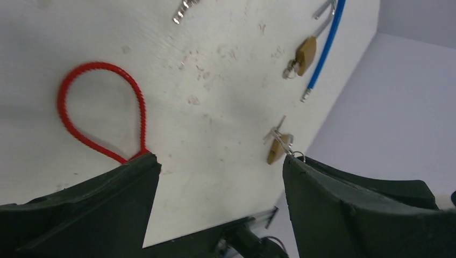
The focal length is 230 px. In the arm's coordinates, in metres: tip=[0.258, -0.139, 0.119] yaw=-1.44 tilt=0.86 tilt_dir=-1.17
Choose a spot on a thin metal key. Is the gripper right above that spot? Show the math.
Thin metal key: pixel (178, 16)
Spot straight below the gripper: (129, 97)
Gap right in the image ~ 0.062 m
Gap up in the image ~ 0.056 m
Image right, in the arm's axes = (cos(yaw), sin(yaw)) = (cos(-1.44), sin(-1.44)) = (0.130, -0.991)
Image up, in the arm's axes = (-sin(yaw), cos(yaw)) = (0.991, 0.130)
Move = gap right * image right + gap up * image up = 0.062 * (0.130, -0.991) + 0.056 * (0.991, 0.130) = (0.064, -0.054) m
Goal = tip + move = (0.258, -0.139) + (0.064, -0.054) = (0.322, -0.193) m
Length of the move = sqrt(0.064**2 + (-0.054)**2) = 0.084 m
Lined up (within 0.02 m)? 0.084 >= 0.02, so no
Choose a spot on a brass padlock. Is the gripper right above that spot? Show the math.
Brass padlock: pixel (298, 64)
Spot straight below the gripper: (129, 97)
Gap right in the image ~ 0.306 m
Gap up in the image ~ -0.061 m (measured in the arm's xy plane; from this camera angle, the point appears above the landing spot)
Image right, in the arm's axes = (cos(yaw), sin(yaw)) = (cos(-1.44), sin(-1.44)) = (0.130, -0.991)
Image up, in the arm's axes = (-sin(yaw), cos(yaw)) = (0.991, 0.130)
Move = gap right * image right + gap up * image up = 0.306 * (0.130, -0.991) + (-0.061) * (0.991, 0.130) = (-0.021, -0.311) m
Goal = tip + move = (0.258, -0.139) + (-0.021, -0.311) = (0.237, -0.450) m
Length of the move = sqrt((-0.021)**2 + (-0.311)**2) = 0.312 m
Lined up (within 0.02 m)? 0.312 >= 0.02, so no
